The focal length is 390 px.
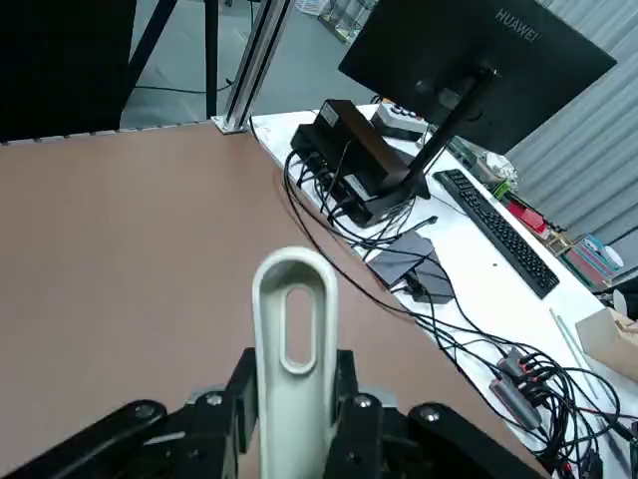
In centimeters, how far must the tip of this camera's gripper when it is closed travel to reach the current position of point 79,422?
36.2

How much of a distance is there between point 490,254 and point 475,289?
17.7 cm

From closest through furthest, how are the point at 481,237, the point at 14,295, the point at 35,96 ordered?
the point at 14,295, the point at 35,96, the point at 481,237

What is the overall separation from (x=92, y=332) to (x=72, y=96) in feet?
1.697

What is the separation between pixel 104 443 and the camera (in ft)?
0.298

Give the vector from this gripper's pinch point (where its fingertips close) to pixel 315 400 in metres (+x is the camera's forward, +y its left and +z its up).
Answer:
(-0.009, -0.006, -0.009)

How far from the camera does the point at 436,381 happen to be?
652 mm

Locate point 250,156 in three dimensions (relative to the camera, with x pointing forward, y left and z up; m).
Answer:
(0.788, 0.143, 0.181)

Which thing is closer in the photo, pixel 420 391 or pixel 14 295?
pixel 14 295

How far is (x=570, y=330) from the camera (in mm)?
957

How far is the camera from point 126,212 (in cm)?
57.2

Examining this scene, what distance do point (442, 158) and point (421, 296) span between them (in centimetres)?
64.9

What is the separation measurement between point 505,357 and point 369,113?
788 mm

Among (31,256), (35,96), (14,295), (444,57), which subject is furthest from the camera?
(444,57)

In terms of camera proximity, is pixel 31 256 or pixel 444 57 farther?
pixel 444 57

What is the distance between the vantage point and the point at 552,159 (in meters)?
3.193

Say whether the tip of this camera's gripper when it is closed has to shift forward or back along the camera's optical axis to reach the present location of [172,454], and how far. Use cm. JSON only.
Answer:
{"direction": "back", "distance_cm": 7.6}

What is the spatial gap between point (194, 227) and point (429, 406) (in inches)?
22.18

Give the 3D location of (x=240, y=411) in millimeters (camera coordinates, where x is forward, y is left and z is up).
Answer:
(116, 24, -50)

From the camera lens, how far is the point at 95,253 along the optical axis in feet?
1.678

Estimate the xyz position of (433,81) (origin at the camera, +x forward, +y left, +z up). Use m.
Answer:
(0.882, -0.258, 0.375)

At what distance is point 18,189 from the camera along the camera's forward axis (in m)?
0.515

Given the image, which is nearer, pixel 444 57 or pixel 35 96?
pixel 35 96

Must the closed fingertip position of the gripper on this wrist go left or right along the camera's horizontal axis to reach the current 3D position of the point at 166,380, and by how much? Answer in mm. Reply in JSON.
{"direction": "left", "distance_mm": 174}

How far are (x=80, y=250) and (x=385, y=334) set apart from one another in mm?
478

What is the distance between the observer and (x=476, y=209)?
3.578ft

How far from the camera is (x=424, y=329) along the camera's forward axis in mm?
715
